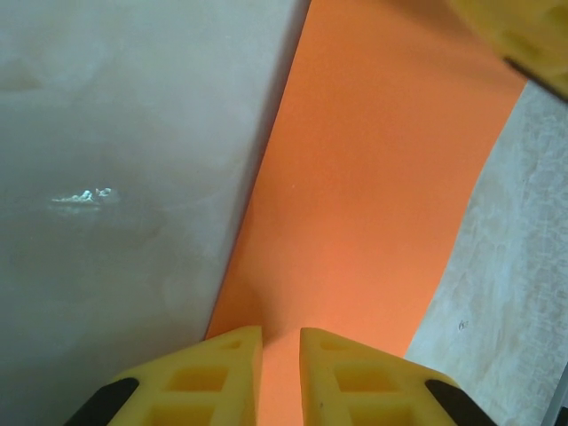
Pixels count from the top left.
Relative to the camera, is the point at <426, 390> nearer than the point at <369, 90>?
Yes.

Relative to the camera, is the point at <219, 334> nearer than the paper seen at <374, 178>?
Yes.

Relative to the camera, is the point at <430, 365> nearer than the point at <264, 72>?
No.

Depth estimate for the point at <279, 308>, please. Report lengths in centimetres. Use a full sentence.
The photo places the point at <279, 308> at a depth of 9.9cm.

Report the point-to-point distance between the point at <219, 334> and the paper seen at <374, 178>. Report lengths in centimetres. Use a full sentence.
A straight line from the point at <219, 334> to the paper seen at <374, 178> would be 7.3cm long.

